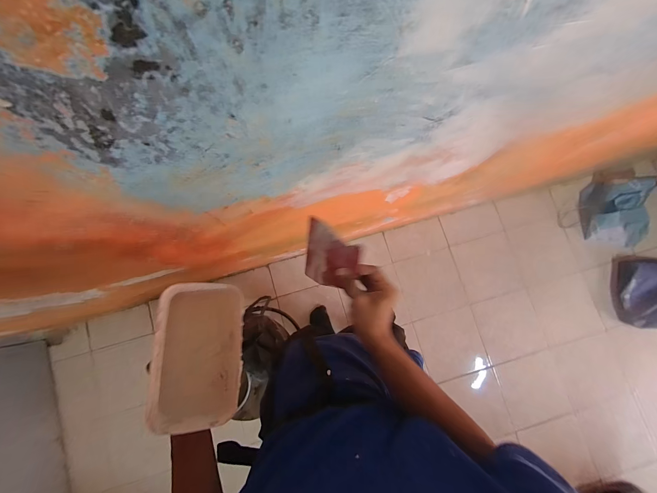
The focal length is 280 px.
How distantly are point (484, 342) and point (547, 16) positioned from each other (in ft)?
4.683

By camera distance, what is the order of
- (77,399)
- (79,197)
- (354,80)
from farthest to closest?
1. (77,399)
2. (79,197)
3. (354,80)

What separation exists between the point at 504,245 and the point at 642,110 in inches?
34.45

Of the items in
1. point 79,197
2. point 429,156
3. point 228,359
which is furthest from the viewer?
point 429,156

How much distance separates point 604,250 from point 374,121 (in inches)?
66.46

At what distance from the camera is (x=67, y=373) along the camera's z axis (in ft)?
4.169

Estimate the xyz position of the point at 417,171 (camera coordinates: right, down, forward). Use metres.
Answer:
(0.185, -0.155, 0.581)

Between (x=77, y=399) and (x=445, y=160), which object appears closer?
(x=445, y=160)

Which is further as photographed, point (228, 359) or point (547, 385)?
point (547, 385)

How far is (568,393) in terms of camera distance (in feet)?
4.299

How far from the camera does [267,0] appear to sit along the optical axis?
16.5cm

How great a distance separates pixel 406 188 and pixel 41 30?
2.127 feet

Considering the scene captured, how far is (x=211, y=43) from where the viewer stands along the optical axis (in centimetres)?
18.2

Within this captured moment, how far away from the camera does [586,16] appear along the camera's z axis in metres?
0.257

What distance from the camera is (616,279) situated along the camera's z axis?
1.375 metres

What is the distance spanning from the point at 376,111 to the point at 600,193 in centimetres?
169.0

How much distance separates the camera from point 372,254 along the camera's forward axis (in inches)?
54.97

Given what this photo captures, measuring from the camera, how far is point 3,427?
1.229 metres

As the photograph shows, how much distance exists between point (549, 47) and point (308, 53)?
10.28 inches

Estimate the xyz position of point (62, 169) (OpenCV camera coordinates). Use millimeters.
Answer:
(-244, -70, 257)

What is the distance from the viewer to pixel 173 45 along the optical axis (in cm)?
17.6

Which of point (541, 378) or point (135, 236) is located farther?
point (541, 378)

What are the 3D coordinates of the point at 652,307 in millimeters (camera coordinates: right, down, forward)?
(1538, 290, 1330)
